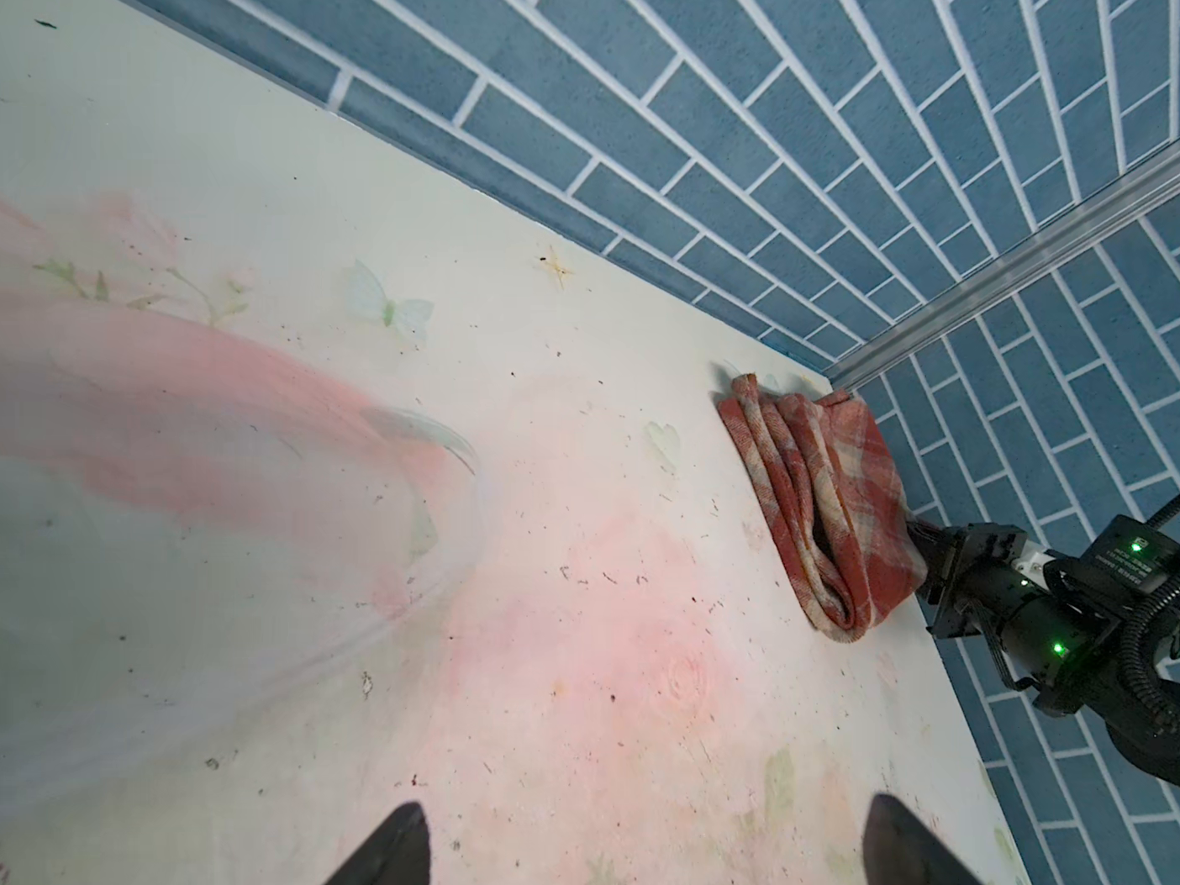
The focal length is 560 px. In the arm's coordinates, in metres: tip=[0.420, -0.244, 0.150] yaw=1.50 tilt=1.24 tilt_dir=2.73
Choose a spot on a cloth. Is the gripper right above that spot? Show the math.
Cloth: pixel (813, 450)
Spot straight below the gripper: (327, 881)
Gap right in the image: about 0.289 m
Gap up in the image: about 0.296 m
Image right, in the arm's axes = (cos(yaw), sin(yaw)) = (cos(1.50), sin(1.50)) = (0.071, 0.997)
Image up, in the arm's axes = (-sin(yaw), cos(yaw)) = (-0.997, 0.071)
Move = gap right * image right + gap up * image up = 0.289 * (0.071, 0.997) + 0.296 * (-0.997, 0.071) = (-0.275, 0.309) m
Goal = tip + move = (0.420, -0.244) + (-0.275, 0.309) = (0.145, 0.065) m
Distance to move = sqrt((-0.275)^2 + 0.309^2) = 0.414 m
Lined up (within 0.02 m)? 0.414 >= 0.02, so no
